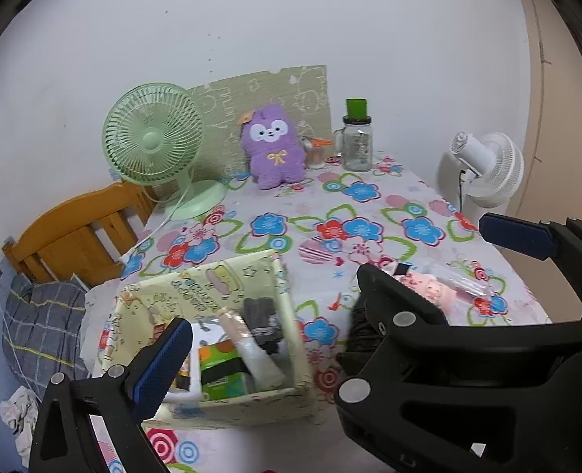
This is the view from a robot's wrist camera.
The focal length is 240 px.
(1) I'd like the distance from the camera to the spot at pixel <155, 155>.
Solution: Approximately 15.6 inches.
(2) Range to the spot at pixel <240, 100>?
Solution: Approximately 22.5 inches.
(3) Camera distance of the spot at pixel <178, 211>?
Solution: Approximately 21.4 inches.
